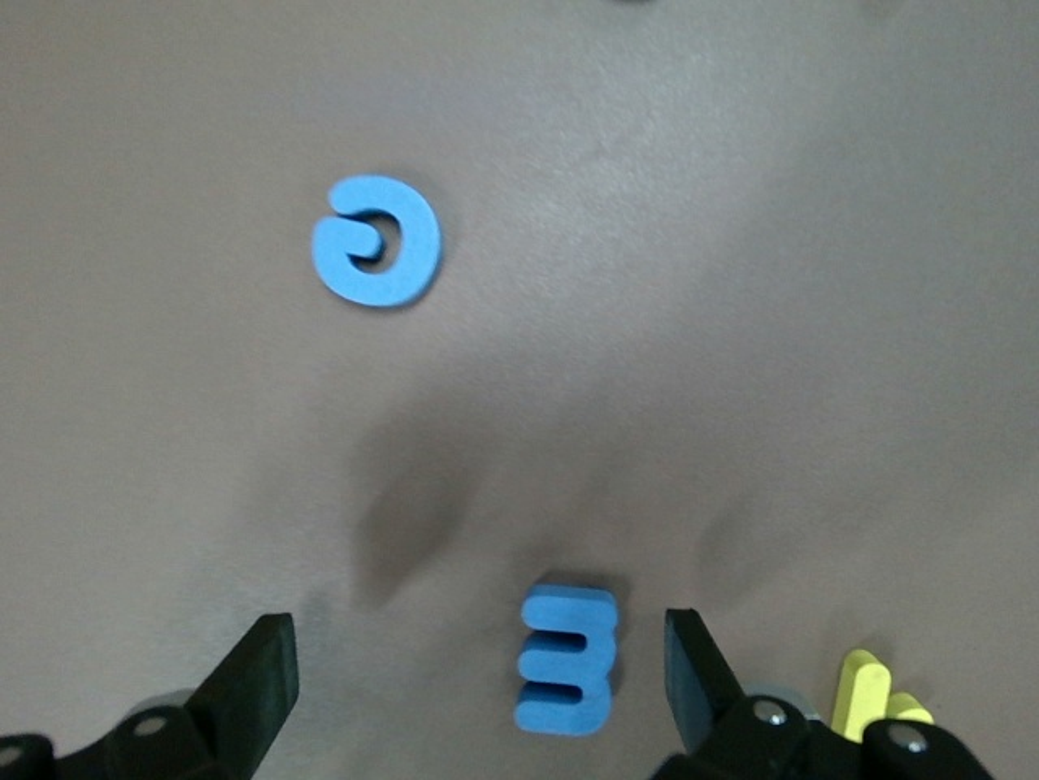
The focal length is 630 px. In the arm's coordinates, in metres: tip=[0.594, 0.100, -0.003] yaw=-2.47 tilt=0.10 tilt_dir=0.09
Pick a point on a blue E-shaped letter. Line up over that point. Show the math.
Blue E-shaped letter: at (570, 657)
Where the gripper would land: (482, 618)
Gap right in the picture ≈ 0.024 m
Gap up in the picture ≈ -0.007 m
Picture right, in the arm's axes = (cos(yaw), sin(yaw)) = (cos(-2.47), sin(-2.47)) = (-0.783, -0.622)
Picture up, in the arm's axes = (-sin(yaw), cos(yaw)) = (0.622, -0.783)
Move = gap right * picture right + gap up * picture up = 0.024 * (-0.783, -0.622) + (-0.007) * (0.622, -0.783) = (-0.023, -0.009) m
Goal = tip + move = (0.594, 0.100) + (-0.023, -0.009) = (0.571, 0.091) m
Length of the move = sqrt((-0.023)^2 + (-0.009)^2) = 0.025 m
Lined up before moving (within 0.02 m)? 0.025 >= 0.02, so no
